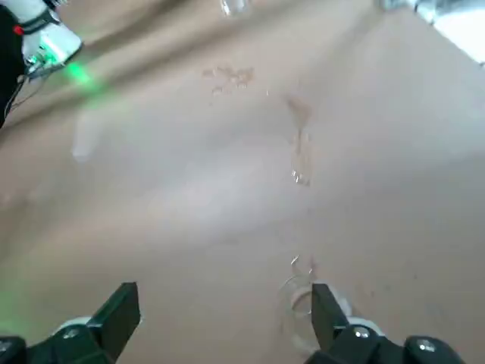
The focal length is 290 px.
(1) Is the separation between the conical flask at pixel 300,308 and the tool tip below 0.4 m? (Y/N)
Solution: Y
